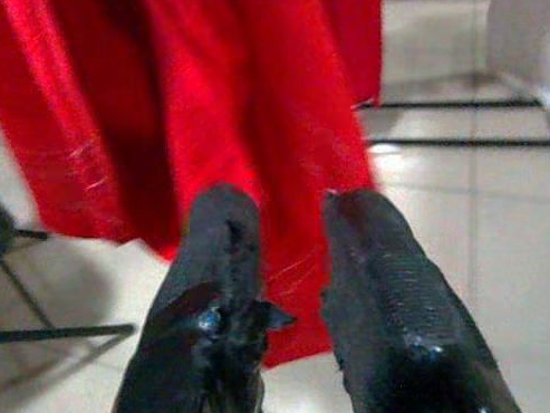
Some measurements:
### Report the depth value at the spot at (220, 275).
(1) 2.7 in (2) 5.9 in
1

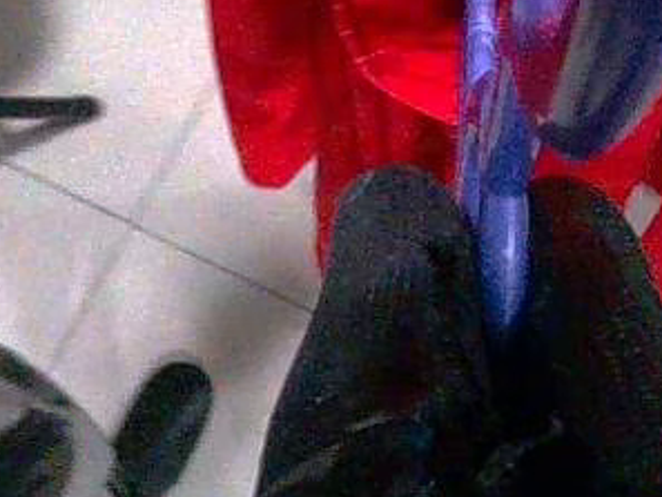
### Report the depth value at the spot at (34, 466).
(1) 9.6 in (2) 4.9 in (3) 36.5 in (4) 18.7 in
4

